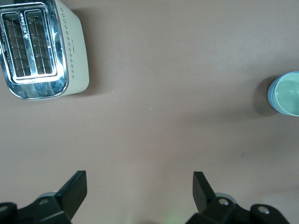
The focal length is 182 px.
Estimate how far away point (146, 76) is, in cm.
59.7
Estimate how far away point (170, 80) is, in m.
0.599
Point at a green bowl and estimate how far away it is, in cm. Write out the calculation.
Pixel: (288, 96)
Edge pixels: (283, 75), (283, 114)
Apparent size = 114 - 75 = 39 px
Actual size ~ 12.1 cm
Depth = focal length * actual size / apparent size = 182 * 12.1 / 39 = 56.5 cm
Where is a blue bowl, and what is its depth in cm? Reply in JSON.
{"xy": [271, 91], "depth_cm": 56.8}
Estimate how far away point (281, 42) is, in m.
0.577
